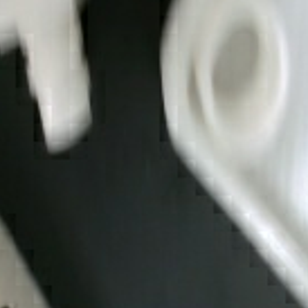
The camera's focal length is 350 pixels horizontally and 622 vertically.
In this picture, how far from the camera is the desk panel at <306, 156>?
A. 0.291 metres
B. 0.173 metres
B
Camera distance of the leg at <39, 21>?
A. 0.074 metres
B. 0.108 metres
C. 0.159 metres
C
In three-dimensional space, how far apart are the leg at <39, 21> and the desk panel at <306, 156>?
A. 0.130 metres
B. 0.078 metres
A
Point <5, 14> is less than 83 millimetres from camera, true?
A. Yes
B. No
B
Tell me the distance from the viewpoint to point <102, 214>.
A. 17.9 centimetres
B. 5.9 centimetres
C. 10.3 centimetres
A
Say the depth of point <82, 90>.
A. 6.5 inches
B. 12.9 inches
A
